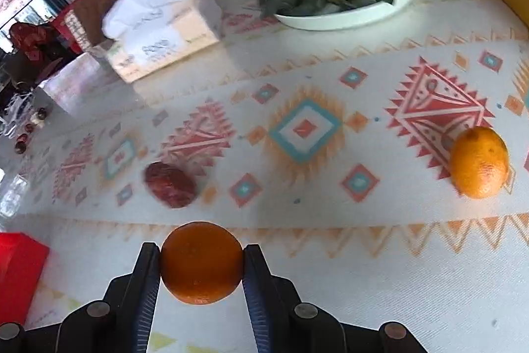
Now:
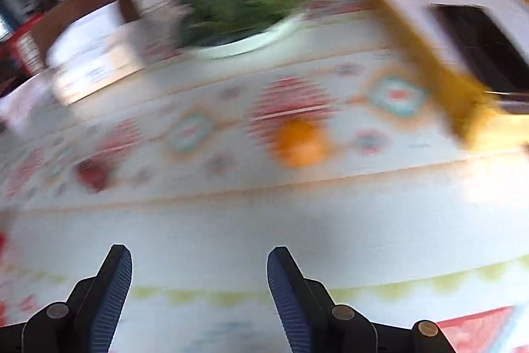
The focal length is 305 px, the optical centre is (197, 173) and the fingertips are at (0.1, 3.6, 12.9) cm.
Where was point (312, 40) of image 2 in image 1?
[433, 19]
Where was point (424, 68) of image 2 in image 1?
out of view
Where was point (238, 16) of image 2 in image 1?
out of view
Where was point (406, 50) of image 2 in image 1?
out of view
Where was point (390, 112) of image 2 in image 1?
out of view
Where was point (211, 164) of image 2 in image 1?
[348, 179]
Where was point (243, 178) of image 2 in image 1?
[401, 205]
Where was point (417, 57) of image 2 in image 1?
out of view
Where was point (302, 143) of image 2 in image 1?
[488, 158]
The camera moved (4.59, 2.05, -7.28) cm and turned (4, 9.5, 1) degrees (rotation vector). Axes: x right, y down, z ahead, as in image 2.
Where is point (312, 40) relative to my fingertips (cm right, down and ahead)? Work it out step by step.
In image 1: (433, 19)
Lens distortion: too large to triangulate
Depth by eye: about 28.3 cm
Right of the camera: about 12.1 cm
Down from the camera: about -13.9 cm
From the fingertips = (right, down, depth) - fingertips = (12.1, -13.9, 28.3) - (0.1, 3.6, 12.9) = (12.0, -17.5, 15.4) cm
Between the fingers? no
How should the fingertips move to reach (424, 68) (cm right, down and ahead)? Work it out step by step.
In image 1: out of view, so can't triangulate
Depth by eye: about 18.0 cm
Right of the camera: about 17.9 cm
Down from the camera: about -8.2 cm
From the fingertips = (right, down, depth) - fingertips = (17.9, -8.2, 18.0) - (0.1, 3.6, 12.9) = (17.8, -11.8, 5.1) cm
Between the fingers? no
